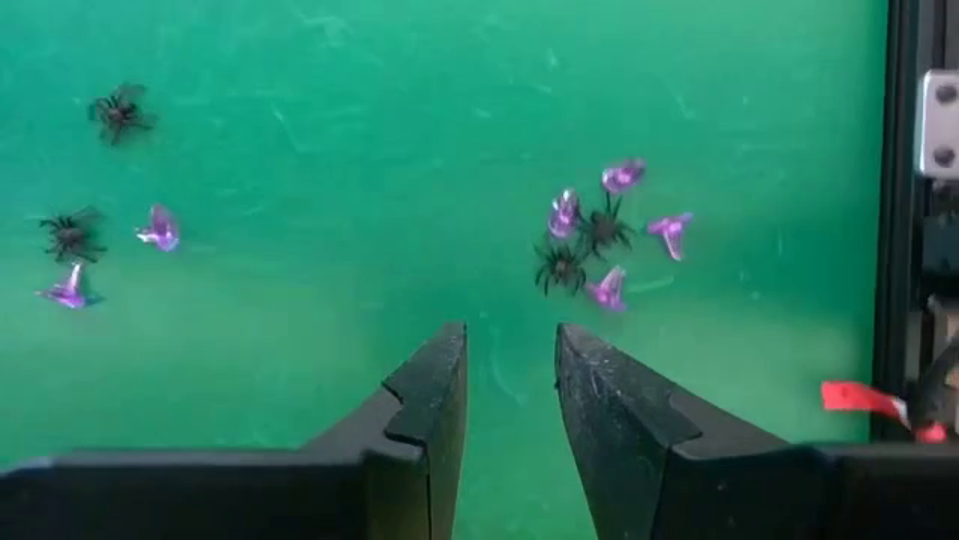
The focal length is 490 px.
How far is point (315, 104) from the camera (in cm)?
25.6
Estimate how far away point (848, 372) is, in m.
0.25
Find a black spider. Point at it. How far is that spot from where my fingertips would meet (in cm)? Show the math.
Where the fingertips would meet: at (523, 350), depth: about 10.9 cm
Black spider: at (71, 231), depth: about 25.5 cm
Forward = object depth - fingertip depth = 25.5 - 10.9 = 14.6 cm
Right of the fingertips: about -22.4 cm
Down from the fingertips: about -3.7 cm
Straight-line distance = sqrt(forward^2 + right^2 + down^2) = sqrt(14.6^2 + (-22.4)^2 + (-3.7)^2) = 27.0 cm
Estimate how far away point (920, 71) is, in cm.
23.7
